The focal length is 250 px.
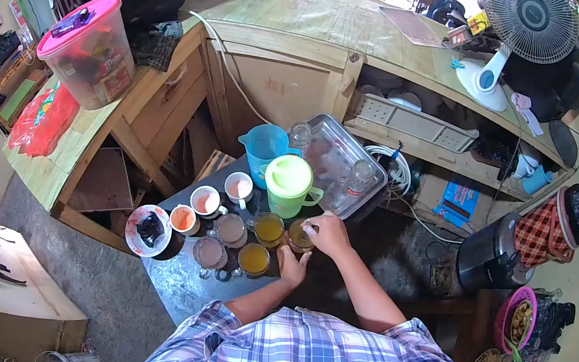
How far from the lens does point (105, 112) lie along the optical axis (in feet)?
1.646

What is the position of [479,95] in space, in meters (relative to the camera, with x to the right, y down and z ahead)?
(0.661, -0.273, 0.630)

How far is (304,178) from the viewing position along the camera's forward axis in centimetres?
56.5

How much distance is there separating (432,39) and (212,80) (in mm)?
971

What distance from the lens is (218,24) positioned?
0.724 metres

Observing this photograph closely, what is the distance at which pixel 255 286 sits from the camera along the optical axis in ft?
2.175

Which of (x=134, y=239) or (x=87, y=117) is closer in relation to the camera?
(x=87, y=117)

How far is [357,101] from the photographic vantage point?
0.903m

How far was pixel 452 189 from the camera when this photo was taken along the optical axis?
1.299 metres

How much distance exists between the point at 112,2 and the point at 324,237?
2.503 feet

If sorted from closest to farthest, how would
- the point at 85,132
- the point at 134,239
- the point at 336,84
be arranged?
the point at 85,132 < the point at 134,239 < the point at 336,84

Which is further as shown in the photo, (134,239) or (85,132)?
(134,239)

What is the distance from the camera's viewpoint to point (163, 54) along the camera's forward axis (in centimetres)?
61.1

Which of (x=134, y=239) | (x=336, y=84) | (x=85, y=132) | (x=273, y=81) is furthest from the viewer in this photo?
(x=273, y=81)

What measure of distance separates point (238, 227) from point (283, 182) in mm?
167

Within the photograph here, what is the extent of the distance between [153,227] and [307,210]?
473 millimetres

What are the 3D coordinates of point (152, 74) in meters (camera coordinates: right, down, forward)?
(-0.408, -0.307, 0.603)

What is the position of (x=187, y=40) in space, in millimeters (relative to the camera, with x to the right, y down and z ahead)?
(-348, -470, 693)

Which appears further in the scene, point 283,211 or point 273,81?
point 273,81

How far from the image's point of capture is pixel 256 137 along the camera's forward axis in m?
0.660

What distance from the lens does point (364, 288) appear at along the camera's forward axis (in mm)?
449

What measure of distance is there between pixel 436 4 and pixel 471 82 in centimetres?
308.4

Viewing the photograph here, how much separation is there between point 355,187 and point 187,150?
721 millimetres
